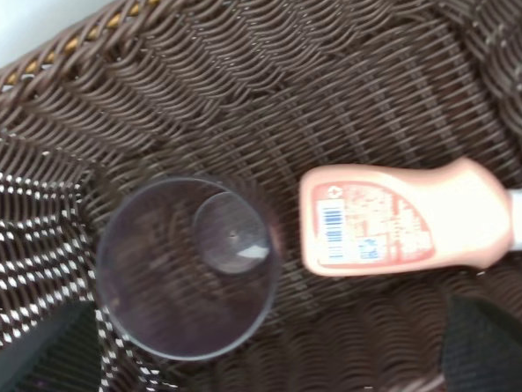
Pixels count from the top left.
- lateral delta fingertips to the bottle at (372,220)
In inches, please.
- 2.1 in right
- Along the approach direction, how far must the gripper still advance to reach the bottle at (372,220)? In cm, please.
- approximately 12.2 cm
